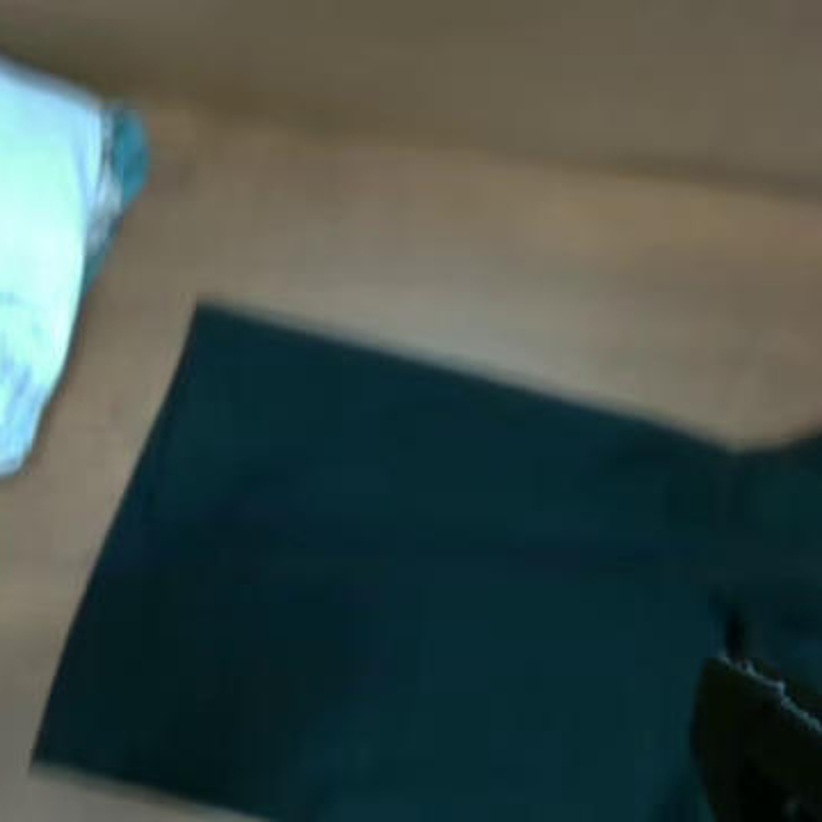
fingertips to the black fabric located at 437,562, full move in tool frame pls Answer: right by 6.5 centimetres, down by 25.1 centimetres, forward by 35.0 centimetres
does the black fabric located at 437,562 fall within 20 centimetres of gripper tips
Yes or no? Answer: no
